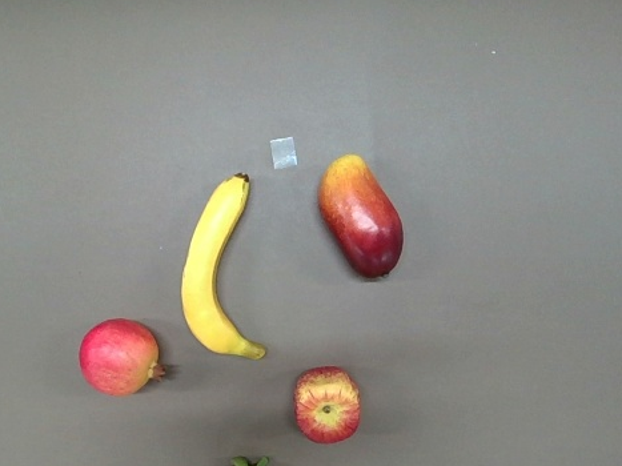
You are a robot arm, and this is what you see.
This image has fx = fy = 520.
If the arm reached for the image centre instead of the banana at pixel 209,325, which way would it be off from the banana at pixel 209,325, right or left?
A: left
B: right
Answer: B: right
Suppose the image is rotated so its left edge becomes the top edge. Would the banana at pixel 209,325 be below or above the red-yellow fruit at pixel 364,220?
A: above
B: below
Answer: A: above
